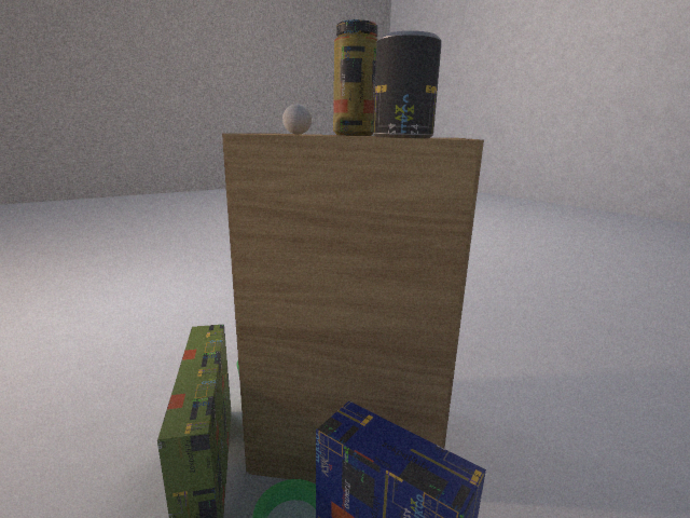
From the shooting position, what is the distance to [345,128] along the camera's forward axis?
1.807ft

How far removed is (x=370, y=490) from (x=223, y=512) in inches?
10.75

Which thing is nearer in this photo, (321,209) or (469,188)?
(469,188)

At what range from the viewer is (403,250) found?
472 mm

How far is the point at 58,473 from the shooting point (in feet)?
1.996

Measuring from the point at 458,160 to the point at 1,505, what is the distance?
777 mm

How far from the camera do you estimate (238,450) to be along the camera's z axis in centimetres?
66.0

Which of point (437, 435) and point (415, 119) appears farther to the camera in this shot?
point (437, 435)

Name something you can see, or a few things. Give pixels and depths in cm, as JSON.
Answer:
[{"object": "box", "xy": [197, 428], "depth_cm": 44.8}, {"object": "jar", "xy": [355, 78], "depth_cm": 52.8}, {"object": "ball", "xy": [297, 119], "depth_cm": 52.1}, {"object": "can", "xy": [406, 84], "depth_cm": 43.2}]

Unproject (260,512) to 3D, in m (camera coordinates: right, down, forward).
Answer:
(-0.115, 0.343, 0.529)

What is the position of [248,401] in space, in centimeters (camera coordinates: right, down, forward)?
(-14.1, 20.9, 57.2)

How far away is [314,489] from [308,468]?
36mm

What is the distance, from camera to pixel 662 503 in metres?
0.583

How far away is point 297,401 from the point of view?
0.561m

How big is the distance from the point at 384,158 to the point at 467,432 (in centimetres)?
53.9

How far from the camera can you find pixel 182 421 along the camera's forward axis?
459mm

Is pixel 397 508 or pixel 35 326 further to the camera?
pixel 35 326

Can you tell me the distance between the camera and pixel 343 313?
1.668ft
